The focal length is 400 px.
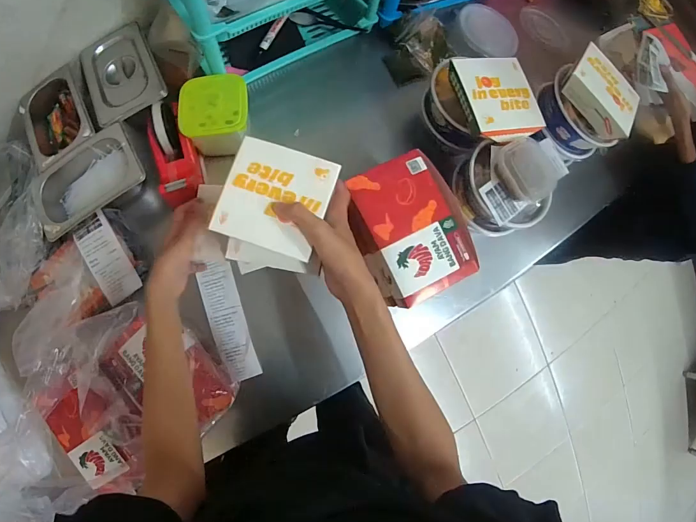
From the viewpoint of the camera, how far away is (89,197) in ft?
1.660

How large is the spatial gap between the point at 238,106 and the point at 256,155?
143mm

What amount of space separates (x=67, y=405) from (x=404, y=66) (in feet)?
2.464

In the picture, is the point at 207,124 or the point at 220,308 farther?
the point at 220,308

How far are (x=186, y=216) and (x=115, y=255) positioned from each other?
0.382 feet

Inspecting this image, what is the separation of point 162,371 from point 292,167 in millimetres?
254

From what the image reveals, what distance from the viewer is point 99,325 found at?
1.346ft

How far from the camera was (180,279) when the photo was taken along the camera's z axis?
423 millimetres

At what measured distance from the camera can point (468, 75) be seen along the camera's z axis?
1.492 feet

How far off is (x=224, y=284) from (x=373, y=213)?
0.244 m

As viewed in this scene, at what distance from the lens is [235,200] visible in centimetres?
38.8

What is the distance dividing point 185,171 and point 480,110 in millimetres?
406

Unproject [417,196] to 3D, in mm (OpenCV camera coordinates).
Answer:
(88, -81, 488)

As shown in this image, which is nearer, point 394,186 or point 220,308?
point 394,186

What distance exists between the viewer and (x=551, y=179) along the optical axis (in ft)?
1.539

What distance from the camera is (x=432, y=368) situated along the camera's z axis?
1389mm

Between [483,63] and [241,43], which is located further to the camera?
[241,43]

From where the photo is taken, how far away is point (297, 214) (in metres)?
0.387

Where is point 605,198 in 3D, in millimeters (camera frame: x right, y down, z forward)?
(517, -133, 656)

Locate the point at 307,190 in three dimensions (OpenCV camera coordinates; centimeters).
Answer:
(-4.0, -7.2, 39.8)

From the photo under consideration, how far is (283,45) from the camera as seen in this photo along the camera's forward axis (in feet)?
1.982
